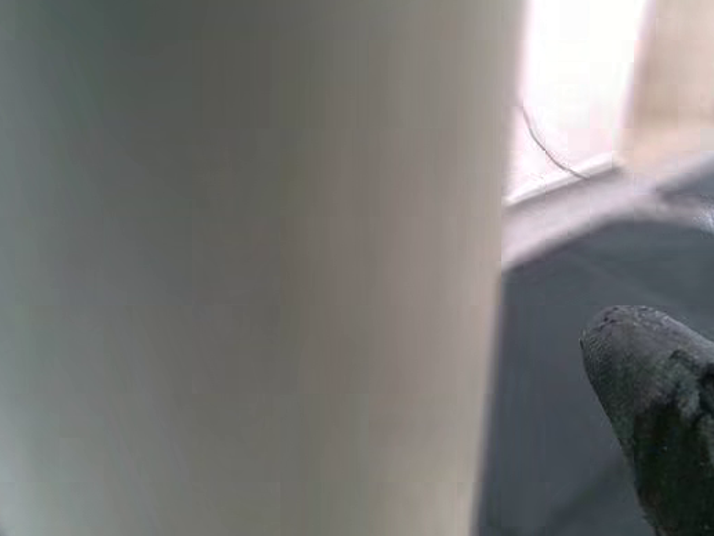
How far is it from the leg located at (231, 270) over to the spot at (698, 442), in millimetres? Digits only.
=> 59
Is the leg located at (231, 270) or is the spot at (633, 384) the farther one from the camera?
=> spot at (633, 384)
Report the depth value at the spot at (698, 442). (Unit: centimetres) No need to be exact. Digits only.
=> 7
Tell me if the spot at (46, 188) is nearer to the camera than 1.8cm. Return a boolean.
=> False
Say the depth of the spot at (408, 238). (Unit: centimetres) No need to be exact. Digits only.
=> 5
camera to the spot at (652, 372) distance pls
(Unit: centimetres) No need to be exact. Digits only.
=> 7
